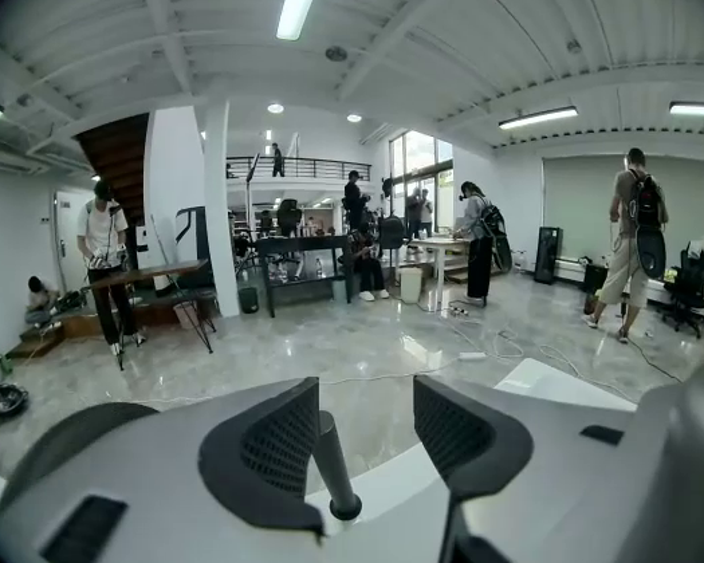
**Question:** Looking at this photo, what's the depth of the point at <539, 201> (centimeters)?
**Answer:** 312.0 centimeters

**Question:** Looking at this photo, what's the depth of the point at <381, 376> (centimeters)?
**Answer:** 128.3 centimeters

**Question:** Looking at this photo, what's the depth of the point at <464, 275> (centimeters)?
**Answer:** 336.6 centimeters

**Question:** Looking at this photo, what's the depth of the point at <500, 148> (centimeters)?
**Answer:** 348.5 centimeters

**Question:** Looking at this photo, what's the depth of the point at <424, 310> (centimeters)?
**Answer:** 229.4 centimeters

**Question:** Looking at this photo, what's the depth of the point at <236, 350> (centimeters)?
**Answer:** 160.1 centimeters

